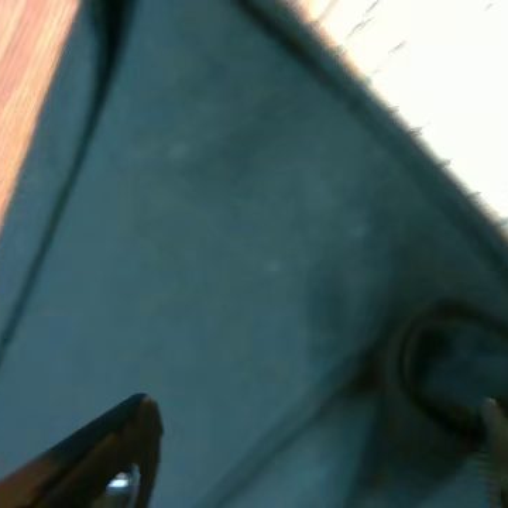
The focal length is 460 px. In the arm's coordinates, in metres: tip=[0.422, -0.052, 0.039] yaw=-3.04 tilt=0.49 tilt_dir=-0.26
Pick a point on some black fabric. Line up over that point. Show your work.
Black fabric: pixel (240, 226)
Going straight down, the gripper lands at: (388, 333)
Offset right in the image ≈ -0.054 m
Offset up in the image ≈ 0.027 m
Image right, in the arm's axes = (cos(yaw), sin(yaw)) = (cos(-3.04), sin(-3.04)) = (-0.995, -0.101)
Image up, in the arm's axes = (-sin(yaw), cos(yaw)) = (0.101, -0.995)
Move = offset right × image right + offset up × image up = -0.054 × (-0.995, -0.101) + 0.027 × (0.101, -0.995) = (0.056, -0.021) m
New position = tip + move = (0.422, -0.052) + (0.056, -0.021) = (0.478, -0.073) m
Length of the move = √(0.056² + (-0.021)²) = 0.060 m
Lined up already (within 0.02 m)? 0.060 ≥ 0.02, so no
